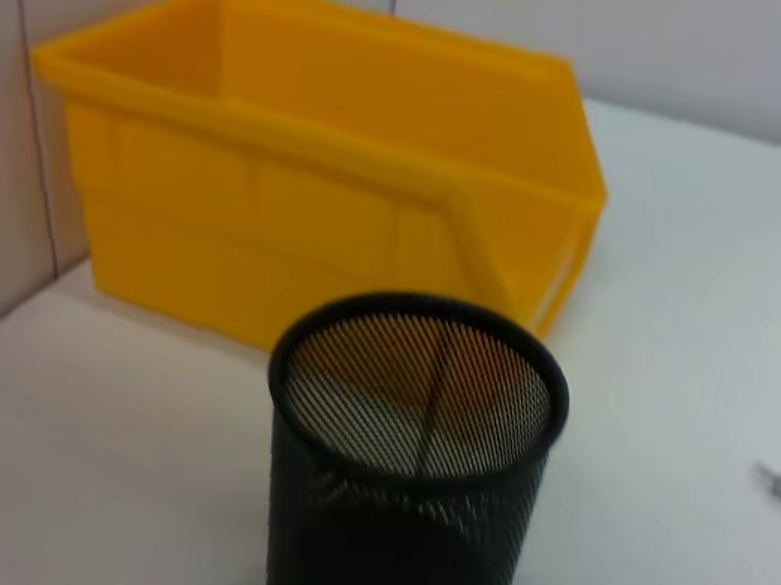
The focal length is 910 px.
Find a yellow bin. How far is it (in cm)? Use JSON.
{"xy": [282, 157], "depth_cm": 33.6}
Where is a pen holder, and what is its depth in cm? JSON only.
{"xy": [421, 406], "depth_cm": 30.2}
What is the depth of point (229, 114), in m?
0.333
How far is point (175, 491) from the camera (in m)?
0.345
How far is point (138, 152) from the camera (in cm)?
36.5
